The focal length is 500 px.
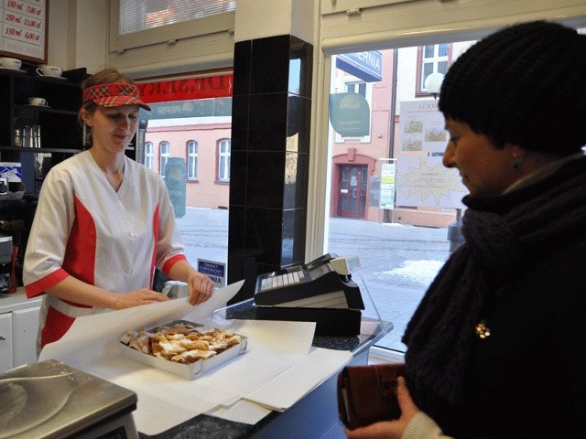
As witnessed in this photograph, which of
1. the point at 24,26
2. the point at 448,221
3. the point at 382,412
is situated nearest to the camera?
the point at 382,412

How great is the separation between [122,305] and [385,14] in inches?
75.1

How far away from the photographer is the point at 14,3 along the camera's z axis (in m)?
3.16

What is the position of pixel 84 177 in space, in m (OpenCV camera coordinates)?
(-0.66, -0.13, 1.60)

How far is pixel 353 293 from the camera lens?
1.48m

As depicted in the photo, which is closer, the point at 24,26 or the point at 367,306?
the point at 367,306

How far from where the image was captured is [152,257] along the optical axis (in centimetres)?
177

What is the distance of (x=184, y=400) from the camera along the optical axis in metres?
1.02

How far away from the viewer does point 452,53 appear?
7.97 feet

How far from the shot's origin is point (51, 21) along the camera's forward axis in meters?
3.46

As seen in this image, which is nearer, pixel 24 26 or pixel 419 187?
pixel 419 187

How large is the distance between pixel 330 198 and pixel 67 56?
2220mm

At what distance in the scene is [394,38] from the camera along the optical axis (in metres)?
2.45

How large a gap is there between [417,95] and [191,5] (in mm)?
1622

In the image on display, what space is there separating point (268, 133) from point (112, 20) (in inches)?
72.0

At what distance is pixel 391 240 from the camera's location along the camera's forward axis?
2.69m

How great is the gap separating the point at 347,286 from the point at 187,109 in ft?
7.71

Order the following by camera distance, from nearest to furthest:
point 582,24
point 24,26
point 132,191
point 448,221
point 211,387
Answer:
point 211,387, point 132,191, point 582,24, point 448,221, point 24,26

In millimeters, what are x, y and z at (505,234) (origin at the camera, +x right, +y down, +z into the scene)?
(296, 21, 699)

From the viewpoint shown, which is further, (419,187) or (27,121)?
(27,121)

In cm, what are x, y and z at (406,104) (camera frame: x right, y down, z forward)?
(58, -58, 255)

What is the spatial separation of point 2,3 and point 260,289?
277 cm

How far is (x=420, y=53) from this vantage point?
2.49m
